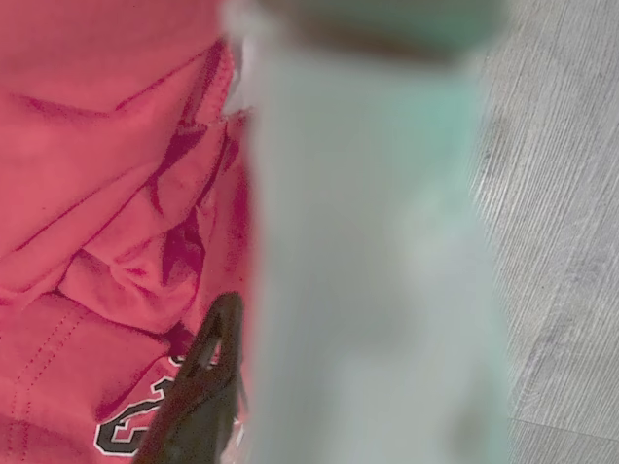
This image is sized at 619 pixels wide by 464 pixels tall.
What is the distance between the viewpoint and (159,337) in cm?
22.2

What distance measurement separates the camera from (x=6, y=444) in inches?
7.66

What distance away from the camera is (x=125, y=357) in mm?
211

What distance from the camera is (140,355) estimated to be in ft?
0.705
